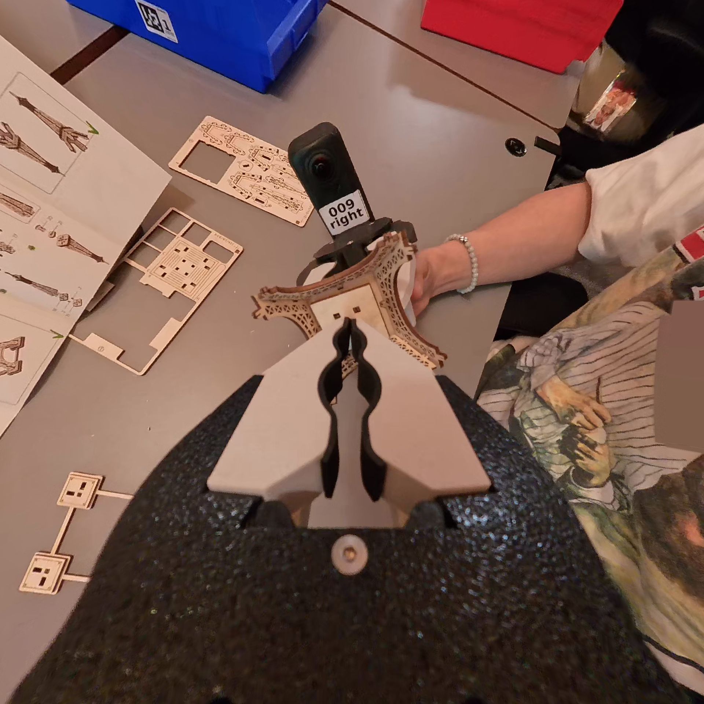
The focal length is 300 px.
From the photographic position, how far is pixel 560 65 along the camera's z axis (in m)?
0.51

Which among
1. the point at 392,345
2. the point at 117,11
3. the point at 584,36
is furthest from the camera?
the point at 584,36

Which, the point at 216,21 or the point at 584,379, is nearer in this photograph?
the point at 584,379

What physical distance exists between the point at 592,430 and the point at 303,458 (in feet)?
0.90

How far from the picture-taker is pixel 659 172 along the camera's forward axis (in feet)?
0.91

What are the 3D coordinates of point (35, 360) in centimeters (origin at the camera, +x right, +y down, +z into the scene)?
(-27.7, 0.8, 25.8)

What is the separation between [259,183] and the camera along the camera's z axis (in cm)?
35.2

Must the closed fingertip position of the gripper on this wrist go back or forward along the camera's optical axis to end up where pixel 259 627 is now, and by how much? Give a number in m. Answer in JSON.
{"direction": "back", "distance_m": 0.110}

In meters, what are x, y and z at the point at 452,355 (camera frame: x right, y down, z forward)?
(0.115, 0.004, 0.339)

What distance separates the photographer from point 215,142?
0.35 meters

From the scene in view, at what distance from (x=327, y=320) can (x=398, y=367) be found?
0.06 meters

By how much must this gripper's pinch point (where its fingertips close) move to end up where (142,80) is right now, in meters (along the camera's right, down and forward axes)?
(-0.257, -0.319, 0.210)

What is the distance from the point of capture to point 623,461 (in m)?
0.22

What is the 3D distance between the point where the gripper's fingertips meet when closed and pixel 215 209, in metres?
0.28

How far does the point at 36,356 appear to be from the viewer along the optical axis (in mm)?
259

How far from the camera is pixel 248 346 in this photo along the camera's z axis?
0.30 meters

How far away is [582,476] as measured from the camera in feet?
0.79

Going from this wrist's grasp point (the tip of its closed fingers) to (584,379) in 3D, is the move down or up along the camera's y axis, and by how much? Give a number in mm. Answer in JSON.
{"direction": "down", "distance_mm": 38}

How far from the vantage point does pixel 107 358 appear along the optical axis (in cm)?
27.5

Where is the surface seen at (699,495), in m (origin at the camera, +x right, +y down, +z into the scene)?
(0.214, 0.088, 0.181)

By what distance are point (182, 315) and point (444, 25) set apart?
0.62 metres

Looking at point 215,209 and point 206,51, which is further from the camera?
point 206,51

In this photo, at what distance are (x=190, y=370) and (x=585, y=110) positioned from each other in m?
1.17

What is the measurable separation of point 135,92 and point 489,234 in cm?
45.5

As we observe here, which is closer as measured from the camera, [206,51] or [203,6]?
[203,6]

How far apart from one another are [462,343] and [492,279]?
86 mm

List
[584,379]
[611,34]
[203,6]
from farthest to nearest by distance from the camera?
[611,34] → [203,6] → [584,379]
